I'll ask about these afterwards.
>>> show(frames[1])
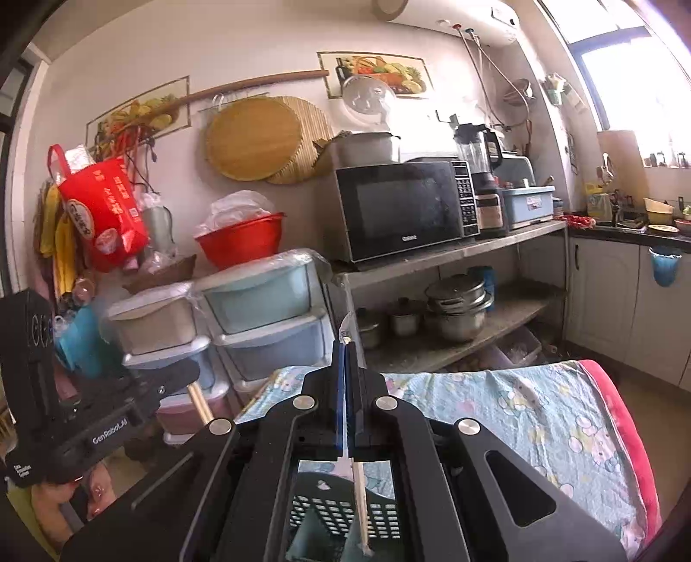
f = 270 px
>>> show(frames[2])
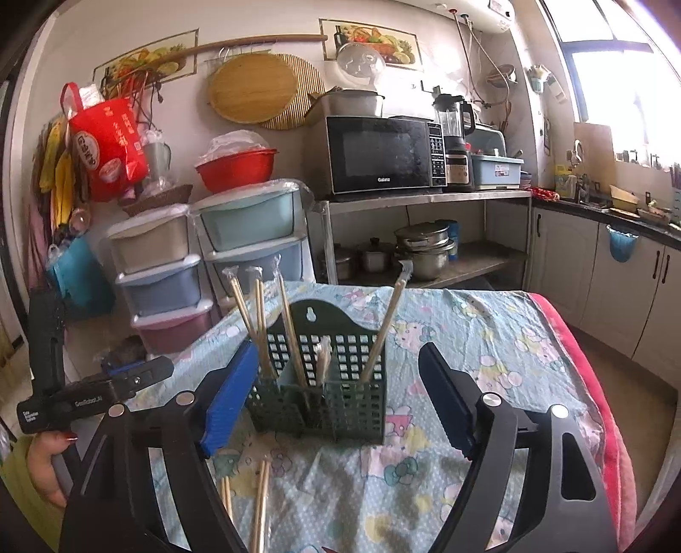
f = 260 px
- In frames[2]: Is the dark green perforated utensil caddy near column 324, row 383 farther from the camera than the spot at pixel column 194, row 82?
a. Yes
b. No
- b
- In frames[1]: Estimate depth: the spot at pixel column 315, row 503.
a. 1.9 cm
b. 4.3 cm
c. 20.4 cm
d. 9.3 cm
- c
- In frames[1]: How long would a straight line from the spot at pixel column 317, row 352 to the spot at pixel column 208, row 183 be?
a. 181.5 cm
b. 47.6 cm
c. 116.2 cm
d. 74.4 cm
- d
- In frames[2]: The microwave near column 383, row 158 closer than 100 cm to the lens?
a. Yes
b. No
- a
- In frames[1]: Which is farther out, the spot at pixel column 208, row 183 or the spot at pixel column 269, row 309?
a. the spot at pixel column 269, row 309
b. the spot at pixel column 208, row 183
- b
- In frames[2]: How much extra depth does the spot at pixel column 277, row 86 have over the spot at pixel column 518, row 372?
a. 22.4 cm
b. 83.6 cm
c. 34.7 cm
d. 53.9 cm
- d
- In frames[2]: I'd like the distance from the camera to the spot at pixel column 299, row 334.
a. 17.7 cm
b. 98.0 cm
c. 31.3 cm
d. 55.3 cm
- c
